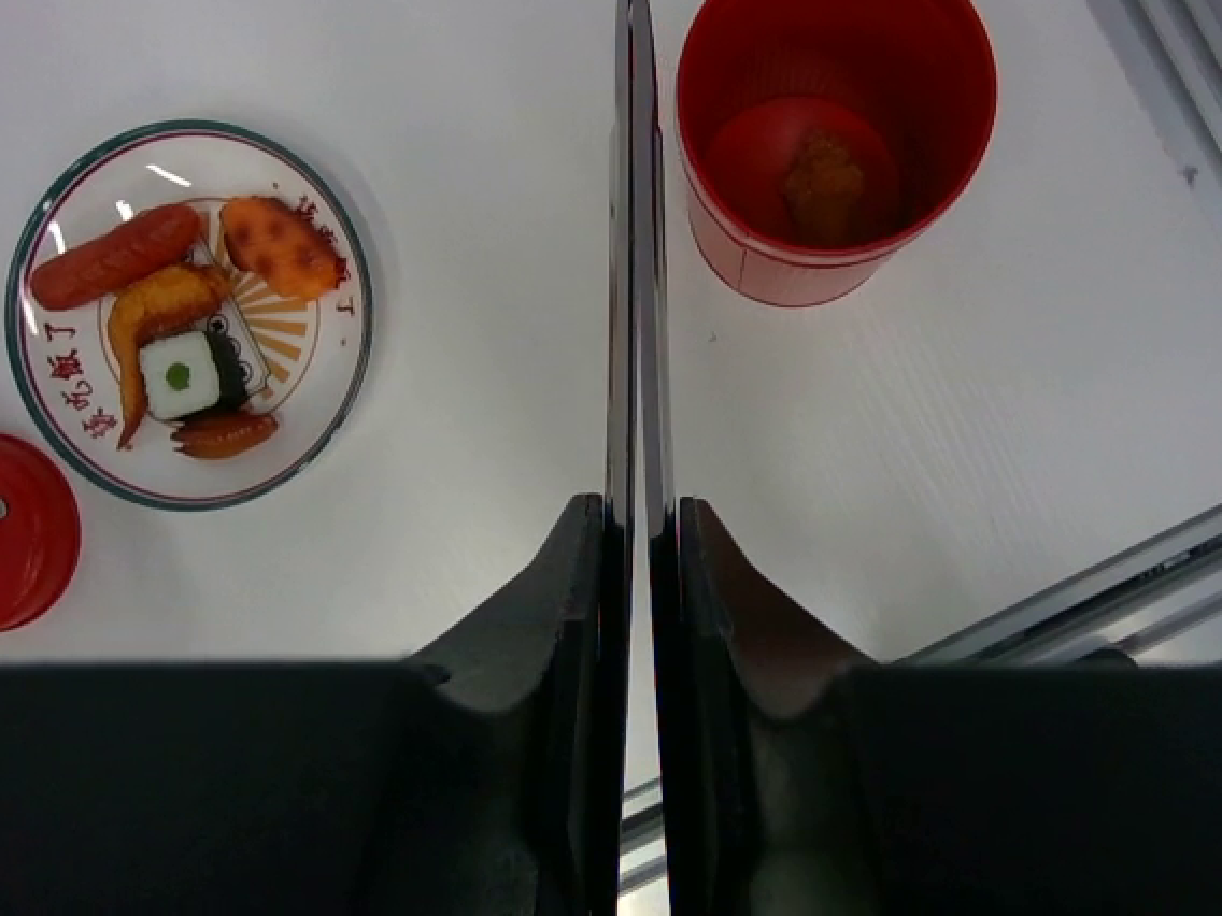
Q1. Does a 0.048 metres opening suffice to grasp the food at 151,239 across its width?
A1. yep

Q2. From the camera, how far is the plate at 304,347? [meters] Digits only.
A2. 0.439

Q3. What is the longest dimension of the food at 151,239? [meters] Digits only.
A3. 0.093

